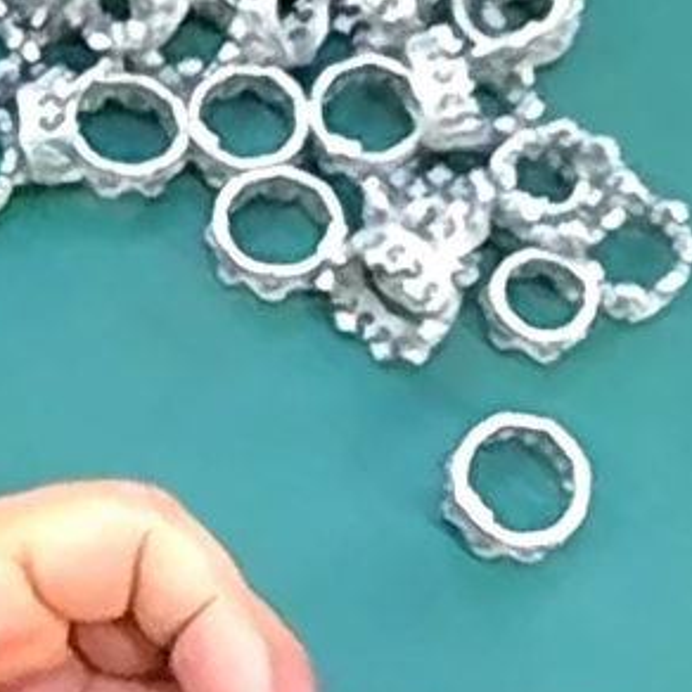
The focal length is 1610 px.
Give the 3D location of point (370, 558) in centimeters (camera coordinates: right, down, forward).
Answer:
(0.5, 4.2, 32.7)

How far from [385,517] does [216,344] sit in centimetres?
5.1

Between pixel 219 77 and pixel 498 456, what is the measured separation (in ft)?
0.335

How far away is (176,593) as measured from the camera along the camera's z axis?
0.832 feet

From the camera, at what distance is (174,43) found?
1.161 feet

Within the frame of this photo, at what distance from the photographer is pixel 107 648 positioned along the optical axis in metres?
0.268

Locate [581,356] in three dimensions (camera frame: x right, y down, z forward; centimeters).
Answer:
(5.0, 0.2, 34.5)

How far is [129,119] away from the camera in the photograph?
357mm

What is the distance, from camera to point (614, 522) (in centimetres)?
33.2

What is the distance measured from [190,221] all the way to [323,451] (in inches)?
2.29

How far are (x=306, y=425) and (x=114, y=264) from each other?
54 mm

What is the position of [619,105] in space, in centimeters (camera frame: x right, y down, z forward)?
(6.4, -5.6, 37.8)

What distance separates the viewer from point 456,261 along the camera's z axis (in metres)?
0.334

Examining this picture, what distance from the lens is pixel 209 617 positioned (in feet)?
0.829

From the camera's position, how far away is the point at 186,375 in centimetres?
34.1

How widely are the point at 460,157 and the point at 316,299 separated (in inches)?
1.83

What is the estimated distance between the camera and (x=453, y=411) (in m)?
0.335
